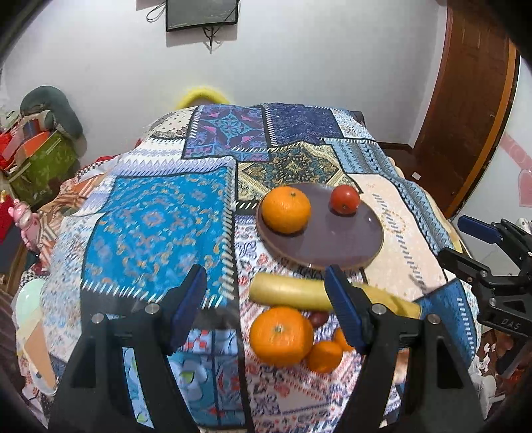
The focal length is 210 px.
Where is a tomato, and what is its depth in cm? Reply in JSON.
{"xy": [344, 199], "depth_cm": 30.2}
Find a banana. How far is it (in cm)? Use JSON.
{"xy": [292, 293], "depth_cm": 20.5}
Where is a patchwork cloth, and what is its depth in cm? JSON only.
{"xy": [149, 226], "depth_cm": 26.2}
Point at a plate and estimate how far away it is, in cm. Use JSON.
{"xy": [332, 256], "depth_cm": 25.5}
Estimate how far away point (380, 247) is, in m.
0.249
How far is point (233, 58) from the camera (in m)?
0.940
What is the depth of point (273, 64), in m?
1.022
